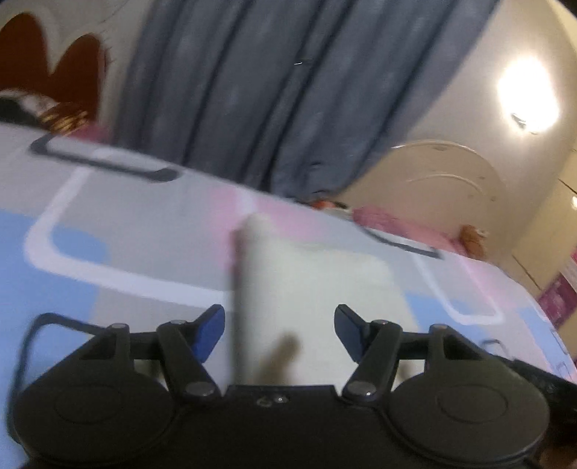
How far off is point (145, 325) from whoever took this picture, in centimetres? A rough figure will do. I'd estimate 17 cm.
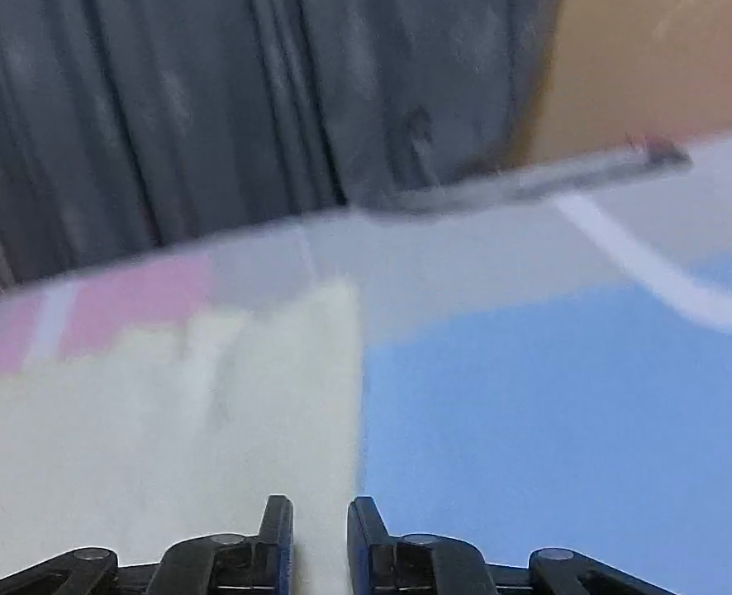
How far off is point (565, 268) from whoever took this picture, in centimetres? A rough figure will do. I'd estimate 32 cm.
